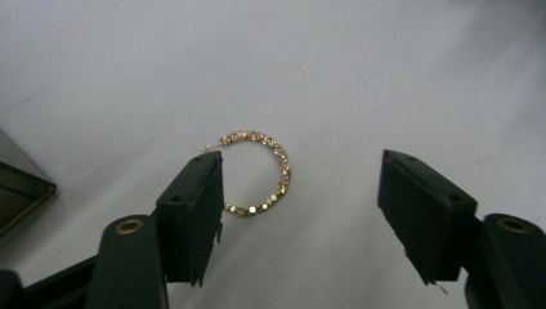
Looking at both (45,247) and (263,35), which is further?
(263,35)

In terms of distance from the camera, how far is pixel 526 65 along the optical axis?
0.586ft

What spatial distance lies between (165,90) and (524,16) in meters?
0.249

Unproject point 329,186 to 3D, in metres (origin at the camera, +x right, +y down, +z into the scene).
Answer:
(0.028, 0.016, 0.141)

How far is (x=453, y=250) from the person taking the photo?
69mm

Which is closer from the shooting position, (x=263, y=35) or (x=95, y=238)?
(x=95, y=238)

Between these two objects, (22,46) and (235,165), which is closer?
(235,165)

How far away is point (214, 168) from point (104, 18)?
6.16 inches

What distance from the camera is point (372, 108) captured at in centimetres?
16.1

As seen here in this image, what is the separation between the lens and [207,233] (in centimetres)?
8.3

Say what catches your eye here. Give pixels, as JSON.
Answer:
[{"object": "gold beaded hoop", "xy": [260, 173]}]

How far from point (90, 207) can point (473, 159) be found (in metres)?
0.197

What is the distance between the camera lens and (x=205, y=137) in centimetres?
14.9

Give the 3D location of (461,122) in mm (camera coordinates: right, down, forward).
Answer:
(108, -18, 159)

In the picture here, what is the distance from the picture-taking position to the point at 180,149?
0.145 meters

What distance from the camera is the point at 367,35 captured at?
0.183m

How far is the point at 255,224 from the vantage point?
13.2 centimetres

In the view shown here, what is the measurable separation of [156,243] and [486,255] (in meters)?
0.072
